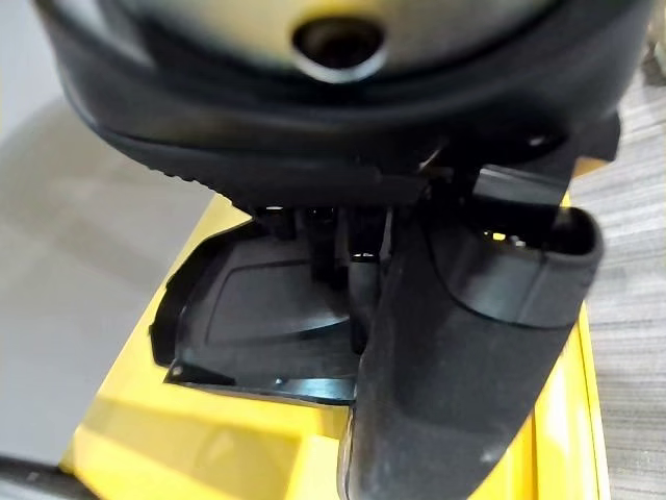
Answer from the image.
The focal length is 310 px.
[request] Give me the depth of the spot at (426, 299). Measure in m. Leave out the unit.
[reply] 0.071
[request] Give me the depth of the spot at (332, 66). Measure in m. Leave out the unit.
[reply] 0.050
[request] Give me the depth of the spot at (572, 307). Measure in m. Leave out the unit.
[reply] 0.062
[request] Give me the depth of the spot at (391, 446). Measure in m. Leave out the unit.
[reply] 0.083
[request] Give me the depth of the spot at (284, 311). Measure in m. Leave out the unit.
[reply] 0.133
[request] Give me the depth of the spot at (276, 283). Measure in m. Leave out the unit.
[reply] 0.137
